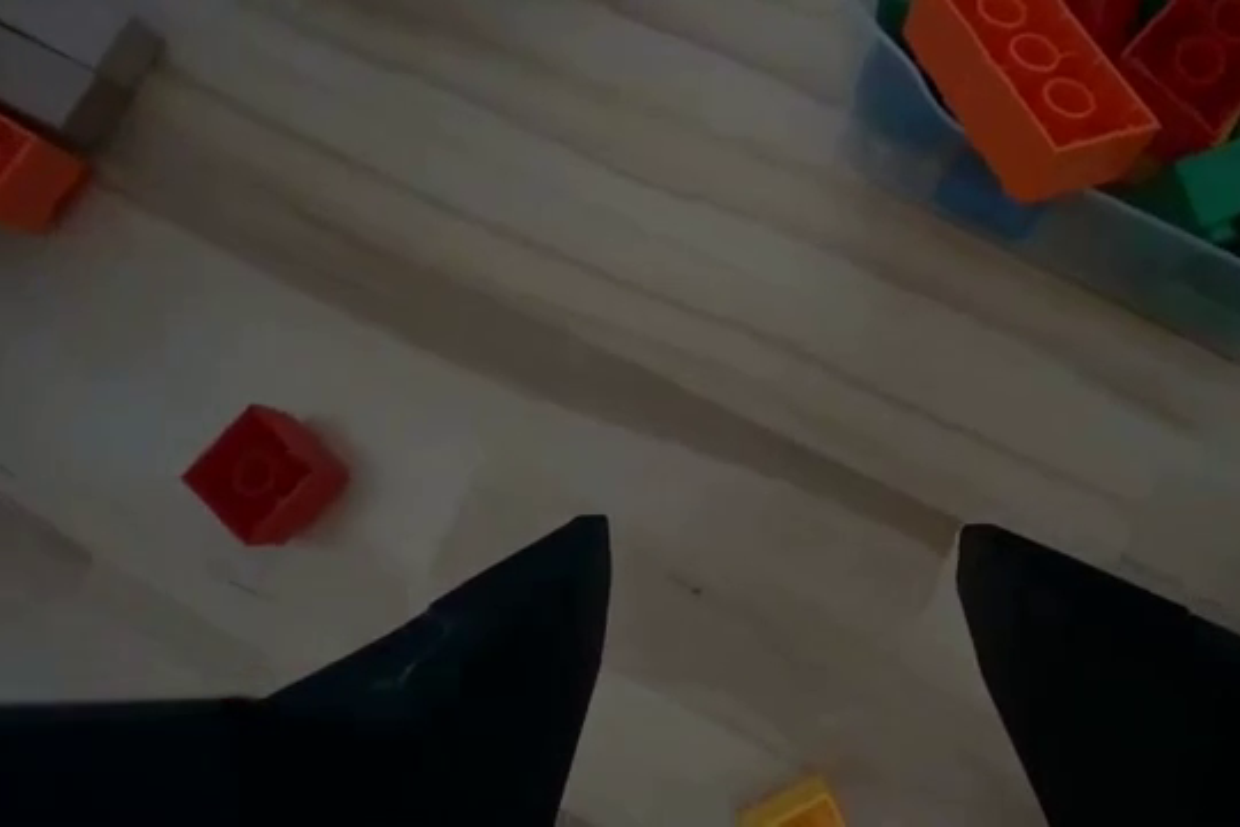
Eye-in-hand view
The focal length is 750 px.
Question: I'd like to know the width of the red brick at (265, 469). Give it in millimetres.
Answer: 40 mm

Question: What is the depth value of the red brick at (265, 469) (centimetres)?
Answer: 22.9 cm

